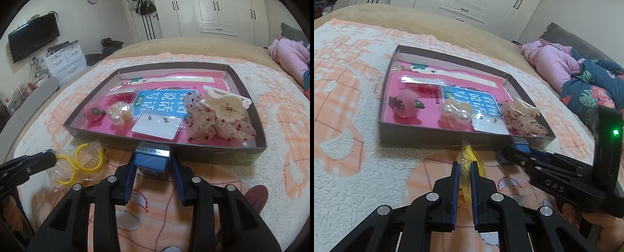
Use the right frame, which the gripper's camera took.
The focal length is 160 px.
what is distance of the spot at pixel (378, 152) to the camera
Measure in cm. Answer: 15.3 centimeters.
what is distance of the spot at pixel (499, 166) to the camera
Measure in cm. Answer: 21.6 centimeters.
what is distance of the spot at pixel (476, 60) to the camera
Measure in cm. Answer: 47.5 centimeters.
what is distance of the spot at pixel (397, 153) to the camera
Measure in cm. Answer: 16.3 centimeters.
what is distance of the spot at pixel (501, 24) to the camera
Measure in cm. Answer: 233.7 centimeters.
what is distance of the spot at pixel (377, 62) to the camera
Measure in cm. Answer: 26.2 centimeters.
